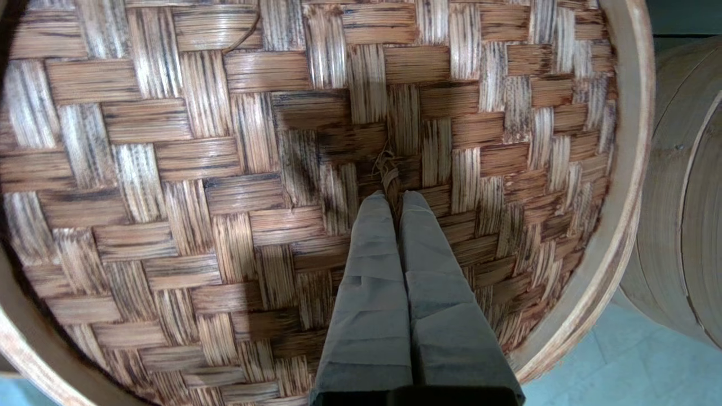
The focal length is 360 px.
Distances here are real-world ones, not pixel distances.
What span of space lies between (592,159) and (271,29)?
0.154 m

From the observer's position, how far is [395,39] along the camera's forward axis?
0.136 metres

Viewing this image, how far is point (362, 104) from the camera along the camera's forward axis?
14.3 cm

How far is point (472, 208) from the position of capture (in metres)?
0.167

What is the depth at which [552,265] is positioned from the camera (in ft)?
0.608

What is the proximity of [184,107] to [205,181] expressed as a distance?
2.7 centimetres

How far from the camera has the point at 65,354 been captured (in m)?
0.136

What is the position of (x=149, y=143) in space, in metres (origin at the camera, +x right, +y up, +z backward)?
(-0.074, 0.021, -0.126)

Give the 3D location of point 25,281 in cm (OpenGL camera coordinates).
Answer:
(-12.1, -2.7, -12.9)

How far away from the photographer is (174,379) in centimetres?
15.7

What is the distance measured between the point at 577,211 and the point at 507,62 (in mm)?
82

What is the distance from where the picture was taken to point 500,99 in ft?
0.507

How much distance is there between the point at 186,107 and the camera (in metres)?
0.126
